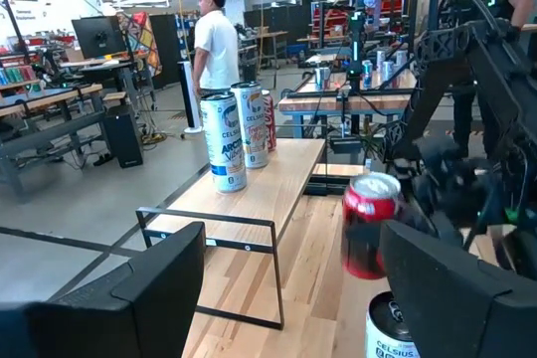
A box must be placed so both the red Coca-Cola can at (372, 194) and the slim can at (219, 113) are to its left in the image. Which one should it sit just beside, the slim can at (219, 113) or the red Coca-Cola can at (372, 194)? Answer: the red Coca-Cola can
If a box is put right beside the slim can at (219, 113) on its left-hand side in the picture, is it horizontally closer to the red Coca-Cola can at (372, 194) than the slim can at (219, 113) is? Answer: no
